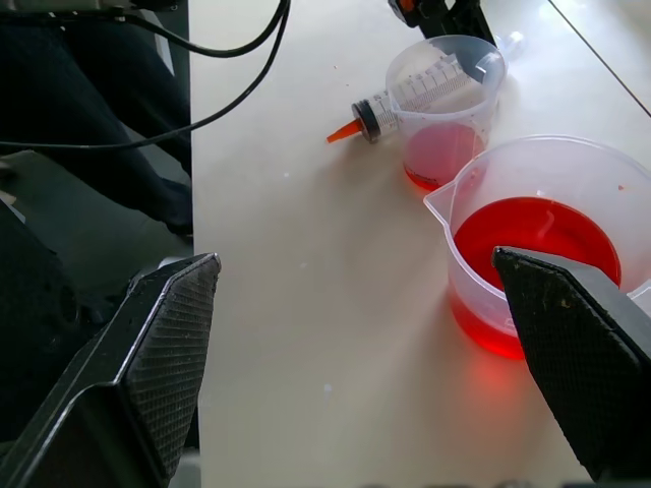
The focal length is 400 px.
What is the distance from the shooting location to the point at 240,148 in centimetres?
39.5

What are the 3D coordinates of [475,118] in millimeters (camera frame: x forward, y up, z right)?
(263, 83, 103)

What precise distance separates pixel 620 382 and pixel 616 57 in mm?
398

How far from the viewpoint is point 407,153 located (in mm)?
303

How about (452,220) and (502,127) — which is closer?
(452,220)

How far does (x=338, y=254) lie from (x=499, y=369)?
0.137 metres

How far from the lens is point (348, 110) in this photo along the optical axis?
0.383 metres

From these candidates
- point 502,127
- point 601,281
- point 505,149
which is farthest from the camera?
point 502,127

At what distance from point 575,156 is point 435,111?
110 millimetres

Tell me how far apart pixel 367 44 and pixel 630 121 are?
0.249 metres

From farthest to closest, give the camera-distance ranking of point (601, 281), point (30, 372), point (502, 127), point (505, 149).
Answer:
point (502, 127), point (30, 372), point (505, 149), point (601, 281)

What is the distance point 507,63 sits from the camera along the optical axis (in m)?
0.369

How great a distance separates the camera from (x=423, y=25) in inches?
12.11

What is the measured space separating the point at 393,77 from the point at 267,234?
0.517 feet

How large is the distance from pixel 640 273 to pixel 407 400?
144 mm

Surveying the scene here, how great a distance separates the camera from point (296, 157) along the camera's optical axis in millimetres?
373

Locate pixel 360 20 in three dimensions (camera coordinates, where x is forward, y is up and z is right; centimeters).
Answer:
(44.0, 24.7, 4.5)

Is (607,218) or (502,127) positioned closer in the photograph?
(607,218)

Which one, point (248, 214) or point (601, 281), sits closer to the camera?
point (601, 281)

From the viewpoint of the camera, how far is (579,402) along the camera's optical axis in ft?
0.230

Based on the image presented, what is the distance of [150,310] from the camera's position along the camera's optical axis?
2.66 inches

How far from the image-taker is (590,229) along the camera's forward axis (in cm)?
22.4

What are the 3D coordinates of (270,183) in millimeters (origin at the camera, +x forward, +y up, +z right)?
(366, 55, -45)
